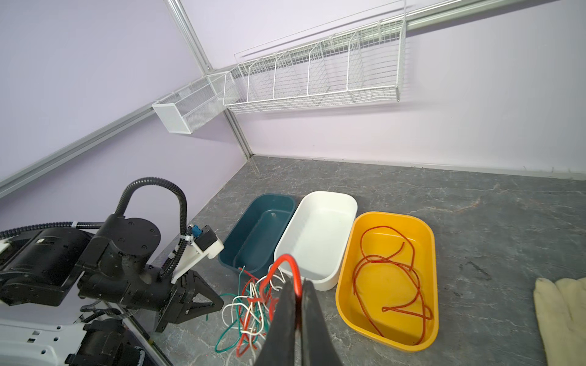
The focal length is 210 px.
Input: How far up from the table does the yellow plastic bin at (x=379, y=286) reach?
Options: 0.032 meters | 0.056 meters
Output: 0.056 meters
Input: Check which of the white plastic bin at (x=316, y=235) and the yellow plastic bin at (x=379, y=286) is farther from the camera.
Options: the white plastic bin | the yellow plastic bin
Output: the white plastic bin
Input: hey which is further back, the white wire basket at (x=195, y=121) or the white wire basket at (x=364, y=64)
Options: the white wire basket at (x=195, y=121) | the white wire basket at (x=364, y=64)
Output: the white wire basket at (x=195, y=121)
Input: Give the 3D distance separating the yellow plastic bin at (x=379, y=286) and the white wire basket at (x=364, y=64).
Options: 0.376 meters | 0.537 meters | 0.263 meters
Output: 0.537 meters
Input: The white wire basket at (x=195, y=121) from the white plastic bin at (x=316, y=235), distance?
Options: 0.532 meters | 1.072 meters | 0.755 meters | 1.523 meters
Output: 0.532 meters
